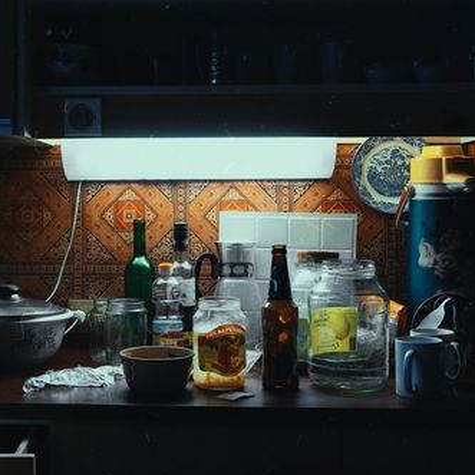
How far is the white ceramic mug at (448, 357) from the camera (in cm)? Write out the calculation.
Opposite edges: (417, 328), (459, 378)
Real size ≈ 13.3 cm
Size in the image = √((459 - 417)² + (378 - 328)²) = 65 px
Focal length ≈ 790 px
Distance from the camera = focal length × real size / size in the image = 790 × 13.3 / 65 = 161.6 cm
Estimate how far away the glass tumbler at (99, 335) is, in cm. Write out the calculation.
Opposite edges: (98, 297), (97, 365)
Real size ≈ 16.9 cm
Size in the image = √((98 - 97)² + (365 - 297)²) = 68 px
Distance from the camera = focal length × real size / size in the image = 790 × 16.9 / 68 = 196.3 cm
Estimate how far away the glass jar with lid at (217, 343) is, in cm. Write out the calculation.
Opposite edges: (222, 296), (220, 391)
Real size ≈ 19.8 cm
Size in the image = √((222 - 220)² + (391 - 296)²) = 95 px
Distance from the camera = focal length × real size / size in the image = 790 × 19.8 / 95 = 164.7 cm
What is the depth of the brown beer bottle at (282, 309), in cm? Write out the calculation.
Opposite edges: (280, 245), (280, 392)
Real size ≈ 31.0 cm
Size in the image = 392 - 245 = 147 px
Distance from the camera = focal length × real size / size in the image = 790 × 31.0 / 147 = 166.6 cm
